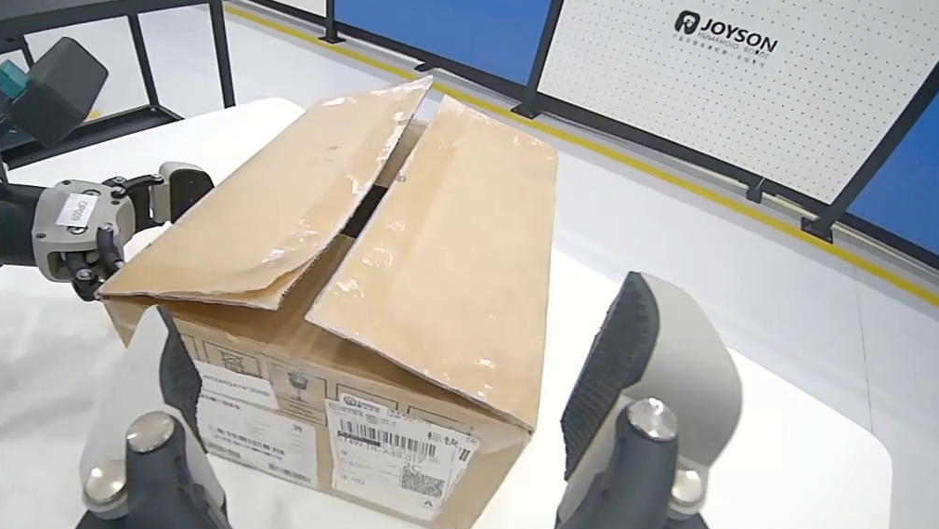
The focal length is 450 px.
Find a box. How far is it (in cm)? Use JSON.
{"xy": [357, 292], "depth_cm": 23.0}
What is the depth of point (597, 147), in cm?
225.0
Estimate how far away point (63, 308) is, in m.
0.429
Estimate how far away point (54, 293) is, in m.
0.442
